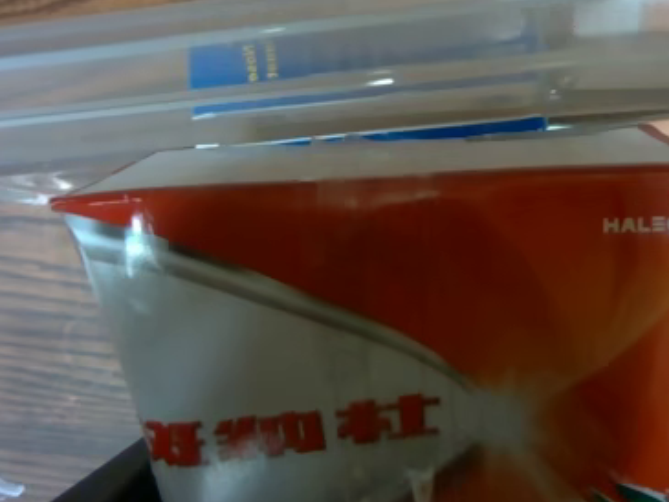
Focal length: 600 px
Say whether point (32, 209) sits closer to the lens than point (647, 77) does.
No

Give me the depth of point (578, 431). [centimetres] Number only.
6.1

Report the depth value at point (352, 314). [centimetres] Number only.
6.2

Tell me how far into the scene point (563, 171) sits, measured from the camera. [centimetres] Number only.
5.5

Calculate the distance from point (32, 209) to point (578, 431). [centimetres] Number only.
18.6

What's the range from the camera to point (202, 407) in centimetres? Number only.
6.7

